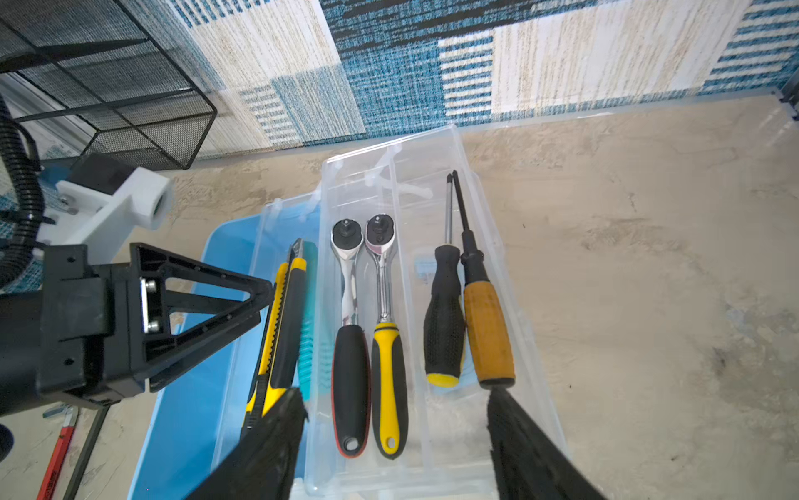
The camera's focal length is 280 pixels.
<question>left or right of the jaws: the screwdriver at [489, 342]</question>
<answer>Hmm, right.</answer>
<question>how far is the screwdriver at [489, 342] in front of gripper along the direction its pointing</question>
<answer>The screwdriver at [489, 342] is 2.1 in ahead.</answer>
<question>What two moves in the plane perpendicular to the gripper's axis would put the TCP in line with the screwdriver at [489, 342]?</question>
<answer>Move 2.1 in right and 1.0 in down.</answer>
